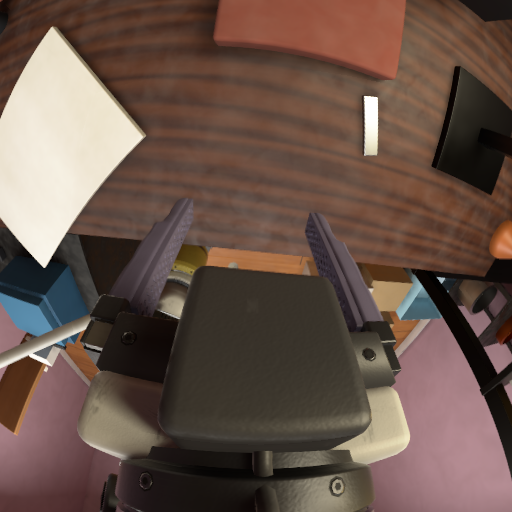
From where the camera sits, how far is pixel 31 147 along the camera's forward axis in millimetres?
245

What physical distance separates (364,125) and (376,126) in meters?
0.018

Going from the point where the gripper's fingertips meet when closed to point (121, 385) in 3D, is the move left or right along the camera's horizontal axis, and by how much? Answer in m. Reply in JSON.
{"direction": "left", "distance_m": 0.027}

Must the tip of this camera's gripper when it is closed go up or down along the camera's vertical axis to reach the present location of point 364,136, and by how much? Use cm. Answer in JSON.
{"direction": "up", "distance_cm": 13.1}

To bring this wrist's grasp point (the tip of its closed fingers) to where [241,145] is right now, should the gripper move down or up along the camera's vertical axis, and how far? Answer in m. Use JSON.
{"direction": "up", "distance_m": 0.115}

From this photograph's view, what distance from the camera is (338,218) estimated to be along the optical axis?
35.1 cm

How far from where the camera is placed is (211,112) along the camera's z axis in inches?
10.33

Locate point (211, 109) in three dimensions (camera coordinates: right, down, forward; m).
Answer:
(-0.056, -0.184, 0.260)

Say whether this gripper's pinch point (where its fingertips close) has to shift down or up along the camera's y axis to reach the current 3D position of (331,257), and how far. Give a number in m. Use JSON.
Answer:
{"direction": "down", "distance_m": 0.029}

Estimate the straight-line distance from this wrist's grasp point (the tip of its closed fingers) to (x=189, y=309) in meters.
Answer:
0.132

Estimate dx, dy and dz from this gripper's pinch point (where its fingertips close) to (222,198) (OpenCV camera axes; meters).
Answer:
(-0.044, -0.053, 0.167)

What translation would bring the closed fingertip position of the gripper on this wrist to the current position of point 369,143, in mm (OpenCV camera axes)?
(157, -123, 108)

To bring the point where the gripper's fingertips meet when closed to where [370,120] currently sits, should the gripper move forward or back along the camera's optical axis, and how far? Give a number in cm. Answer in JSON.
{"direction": "forward", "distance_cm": 9.0}

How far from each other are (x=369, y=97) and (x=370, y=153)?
0.079m

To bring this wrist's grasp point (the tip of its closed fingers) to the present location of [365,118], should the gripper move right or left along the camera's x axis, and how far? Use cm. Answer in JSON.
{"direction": "right", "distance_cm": 14.6}

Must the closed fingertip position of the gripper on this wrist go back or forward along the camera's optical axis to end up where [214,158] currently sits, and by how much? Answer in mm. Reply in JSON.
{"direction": "forward", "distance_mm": 132}

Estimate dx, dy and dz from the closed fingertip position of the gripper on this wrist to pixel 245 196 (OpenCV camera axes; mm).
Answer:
(-11, -55, 165)

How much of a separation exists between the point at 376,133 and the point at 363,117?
1.12 inches

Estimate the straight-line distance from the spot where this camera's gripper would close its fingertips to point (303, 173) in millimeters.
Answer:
182

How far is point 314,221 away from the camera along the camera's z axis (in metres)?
0.152
